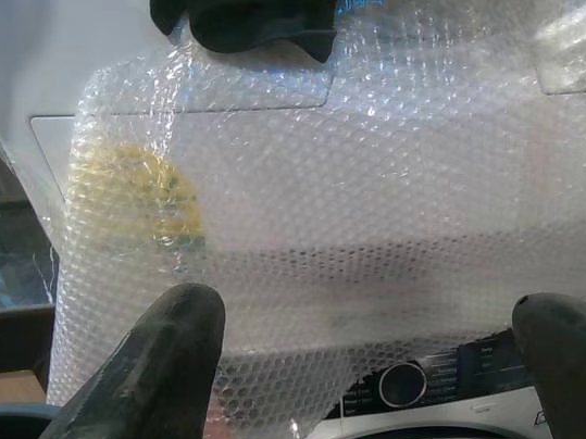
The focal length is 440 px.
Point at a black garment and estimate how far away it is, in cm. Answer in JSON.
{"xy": [227, 26], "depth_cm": 19.5}
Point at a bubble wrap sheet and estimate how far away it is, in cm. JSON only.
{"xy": [370, 201], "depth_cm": 27.7}
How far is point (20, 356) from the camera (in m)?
0.459
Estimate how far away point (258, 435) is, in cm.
37.9
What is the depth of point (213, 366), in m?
0.093
